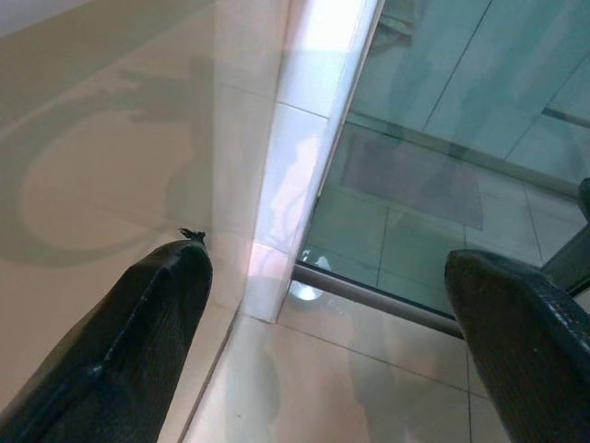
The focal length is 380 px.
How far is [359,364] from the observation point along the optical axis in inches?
34.41

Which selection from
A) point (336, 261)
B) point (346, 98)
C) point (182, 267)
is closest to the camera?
point (182, 267)

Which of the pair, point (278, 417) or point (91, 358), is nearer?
point (91, 358)

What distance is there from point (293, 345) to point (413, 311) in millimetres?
363

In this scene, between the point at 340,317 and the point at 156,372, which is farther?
the point at 340,317

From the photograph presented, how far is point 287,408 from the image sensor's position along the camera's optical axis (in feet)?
2.621

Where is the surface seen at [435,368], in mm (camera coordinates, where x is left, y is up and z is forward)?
(-332, -355, 899)

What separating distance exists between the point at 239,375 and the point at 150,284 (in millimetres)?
814

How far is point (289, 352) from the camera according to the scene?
2.820ft

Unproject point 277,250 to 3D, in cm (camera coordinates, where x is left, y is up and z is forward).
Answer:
(4.0, -5.8, 75.0)

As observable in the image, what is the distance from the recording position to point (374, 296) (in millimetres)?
1030

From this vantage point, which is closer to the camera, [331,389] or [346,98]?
[346,98]

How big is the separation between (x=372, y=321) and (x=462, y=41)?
2.108ft

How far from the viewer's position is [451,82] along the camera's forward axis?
2.515ft

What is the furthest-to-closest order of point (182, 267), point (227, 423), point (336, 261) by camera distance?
point (336, 261), point (227, 423), point (182, 267)

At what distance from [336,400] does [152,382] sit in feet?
2.785

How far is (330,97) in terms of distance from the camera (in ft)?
1.612

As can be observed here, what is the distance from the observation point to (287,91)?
0.492 m

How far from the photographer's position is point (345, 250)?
1210 millimetres

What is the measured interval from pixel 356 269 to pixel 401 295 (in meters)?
0.148

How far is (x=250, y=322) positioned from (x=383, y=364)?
0.330 meters

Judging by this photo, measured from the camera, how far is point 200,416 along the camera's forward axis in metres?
0.753

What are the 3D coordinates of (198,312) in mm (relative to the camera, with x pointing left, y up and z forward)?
(25, -23, 94)
